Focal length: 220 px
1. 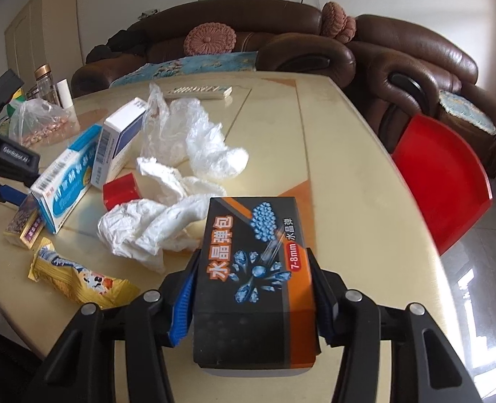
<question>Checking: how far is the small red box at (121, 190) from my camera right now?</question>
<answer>16.0 centimetres</answer>
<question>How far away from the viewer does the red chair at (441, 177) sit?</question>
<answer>28.7 centimetres</answer>
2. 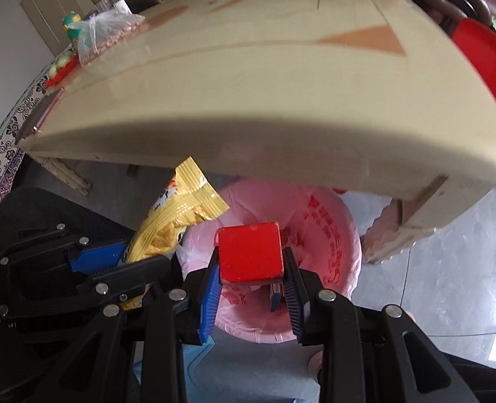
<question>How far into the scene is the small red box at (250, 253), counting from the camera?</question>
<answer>10.4 centimetres</answer>
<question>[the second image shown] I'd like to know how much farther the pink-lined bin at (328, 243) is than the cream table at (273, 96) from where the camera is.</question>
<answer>23.4 centimetres</answer>
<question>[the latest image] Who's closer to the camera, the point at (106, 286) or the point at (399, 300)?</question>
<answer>the point at (106, 286)</answer>
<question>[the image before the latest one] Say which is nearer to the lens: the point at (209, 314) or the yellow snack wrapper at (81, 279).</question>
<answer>the point at (209, 314)</answer>
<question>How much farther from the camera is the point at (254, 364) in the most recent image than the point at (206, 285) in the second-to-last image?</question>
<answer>36.4 centimetres</answer>
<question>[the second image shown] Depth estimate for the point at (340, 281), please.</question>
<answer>27.8 centimetres</answer>
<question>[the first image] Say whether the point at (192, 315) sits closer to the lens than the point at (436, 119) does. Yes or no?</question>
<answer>yes</answer>
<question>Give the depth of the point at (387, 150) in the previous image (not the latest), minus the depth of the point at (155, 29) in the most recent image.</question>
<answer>76.0 centimetres</answer>
